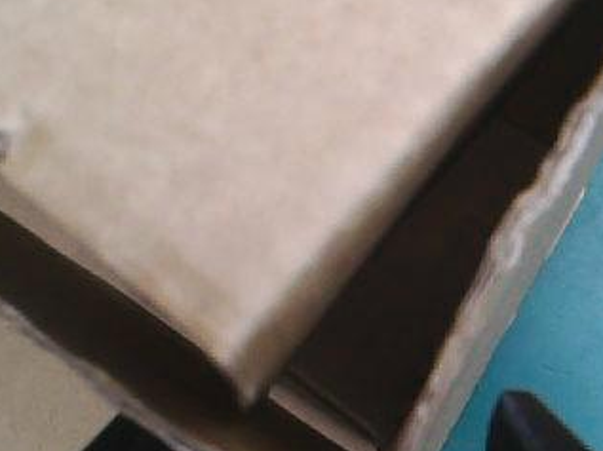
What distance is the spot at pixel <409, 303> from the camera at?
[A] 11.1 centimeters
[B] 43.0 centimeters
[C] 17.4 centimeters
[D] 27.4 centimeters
[D]
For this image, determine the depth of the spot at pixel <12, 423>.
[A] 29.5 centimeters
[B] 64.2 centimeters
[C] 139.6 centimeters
[A]
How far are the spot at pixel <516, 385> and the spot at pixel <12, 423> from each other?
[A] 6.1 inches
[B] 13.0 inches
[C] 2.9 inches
[A]
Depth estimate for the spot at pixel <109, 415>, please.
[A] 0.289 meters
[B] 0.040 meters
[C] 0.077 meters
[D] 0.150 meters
[A]
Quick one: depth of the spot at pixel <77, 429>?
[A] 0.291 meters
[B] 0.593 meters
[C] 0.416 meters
[A]
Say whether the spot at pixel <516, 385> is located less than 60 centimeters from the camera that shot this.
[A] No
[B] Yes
[B]
